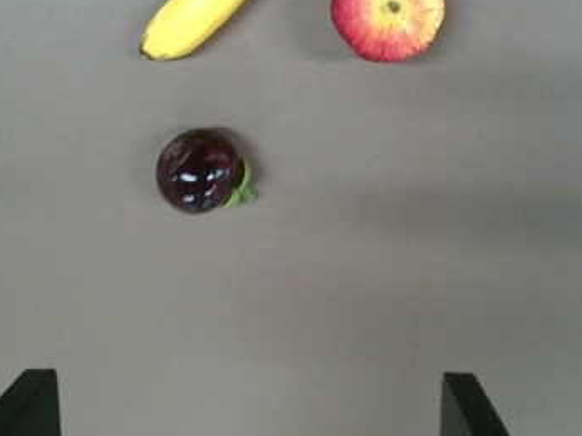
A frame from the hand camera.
<question>I'd like to know the width of the small dark fruit at 202,171. In centimeters, please.</question>
<answer>about 5.9 cm</answer>
<question>What's the depth of the small dark fruit at 202,171 in this frame in centimeters?</question>
<answer>about 44.6 cm</answer>
